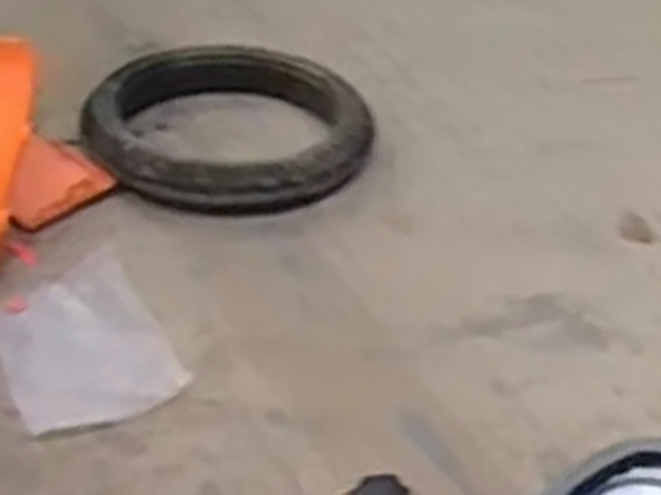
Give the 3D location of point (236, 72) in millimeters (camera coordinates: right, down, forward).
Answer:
(-123, -231, 1715)

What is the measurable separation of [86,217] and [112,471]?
1.229 feet

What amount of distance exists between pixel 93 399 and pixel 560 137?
2.619 feet

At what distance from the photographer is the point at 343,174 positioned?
5.107ft

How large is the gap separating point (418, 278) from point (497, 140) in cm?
36.0

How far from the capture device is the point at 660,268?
147.7 cm

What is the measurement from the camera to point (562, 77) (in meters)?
1.927

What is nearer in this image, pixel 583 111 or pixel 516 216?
pixel 516 216

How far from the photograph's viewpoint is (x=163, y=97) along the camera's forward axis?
1673 millimetres

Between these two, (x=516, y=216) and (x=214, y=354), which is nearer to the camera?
(x=214, y=354)

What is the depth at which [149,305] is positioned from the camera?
52.69 inches

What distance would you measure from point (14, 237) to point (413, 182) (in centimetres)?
48.5

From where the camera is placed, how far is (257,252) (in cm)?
142.4

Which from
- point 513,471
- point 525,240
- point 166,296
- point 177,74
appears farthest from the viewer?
point 177,74

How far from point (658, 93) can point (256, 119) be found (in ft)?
2.015

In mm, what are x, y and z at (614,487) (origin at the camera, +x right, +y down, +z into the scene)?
(249, 209, 1130)

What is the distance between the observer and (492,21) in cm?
208.9

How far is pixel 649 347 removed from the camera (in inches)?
53.59

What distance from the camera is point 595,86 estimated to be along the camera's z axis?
1920mm

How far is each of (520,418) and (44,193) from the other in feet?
1.845

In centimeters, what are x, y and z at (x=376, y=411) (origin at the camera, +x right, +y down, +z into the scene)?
(4.5, 16.0, 126.4)

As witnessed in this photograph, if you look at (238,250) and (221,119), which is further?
(221,119)

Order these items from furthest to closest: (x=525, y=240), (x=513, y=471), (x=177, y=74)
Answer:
1. (x=177, y=74)
2. (x=525, y=240)
3. (x=513, y=471)
